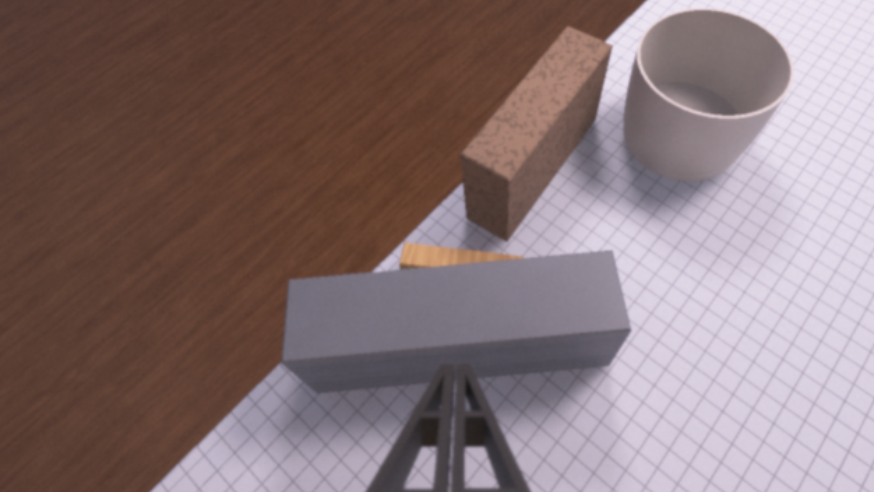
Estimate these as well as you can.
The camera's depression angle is 62°.
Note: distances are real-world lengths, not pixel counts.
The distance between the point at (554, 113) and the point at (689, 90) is 5 inches.
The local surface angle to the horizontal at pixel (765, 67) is 89°.
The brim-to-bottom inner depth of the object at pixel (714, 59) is 2 inches.
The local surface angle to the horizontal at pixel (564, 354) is 90°.
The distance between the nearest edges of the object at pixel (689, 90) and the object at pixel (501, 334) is 3 inches.
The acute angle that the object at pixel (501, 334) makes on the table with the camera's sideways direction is 3°.
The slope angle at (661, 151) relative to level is 85°.
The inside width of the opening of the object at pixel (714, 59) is 3 inches.
